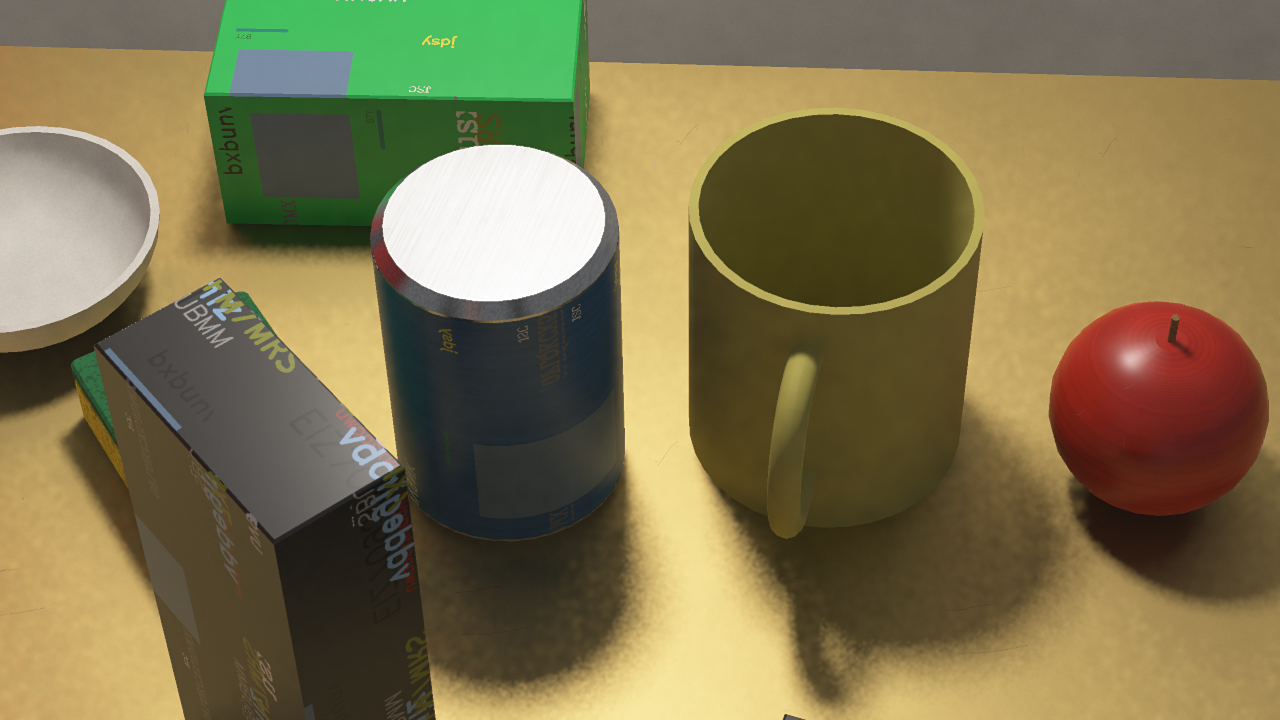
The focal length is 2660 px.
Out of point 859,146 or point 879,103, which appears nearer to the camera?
point 859,146

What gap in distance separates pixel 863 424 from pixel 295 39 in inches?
9.89

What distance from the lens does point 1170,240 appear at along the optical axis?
3.066 feet

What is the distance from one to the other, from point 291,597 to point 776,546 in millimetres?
233

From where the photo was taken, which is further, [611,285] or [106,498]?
[106,498]

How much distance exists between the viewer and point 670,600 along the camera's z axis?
2.726 ft

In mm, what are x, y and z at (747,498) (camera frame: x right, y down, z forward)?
(34, 44, 853)

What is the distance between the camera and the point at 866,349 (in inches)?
31.05

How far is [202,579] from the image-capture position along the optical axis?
0.703 m

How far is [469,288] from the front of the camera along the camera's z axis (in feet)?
2.528

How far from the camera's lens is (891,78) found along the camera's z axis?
0.994 m

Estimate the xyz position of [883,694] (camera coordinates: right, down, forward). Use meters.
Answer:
(0.074, 0.101, 0.806)

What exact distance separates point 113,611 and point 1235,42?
1.793ft

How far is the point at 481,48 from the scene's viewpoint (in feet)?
2.999

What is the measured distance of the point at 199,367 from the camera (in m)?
0.671

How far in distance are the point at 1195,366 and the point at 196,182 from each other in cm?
36.8

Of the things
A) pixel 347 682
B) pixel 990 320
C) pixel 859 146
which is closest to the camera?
pixel 347 682
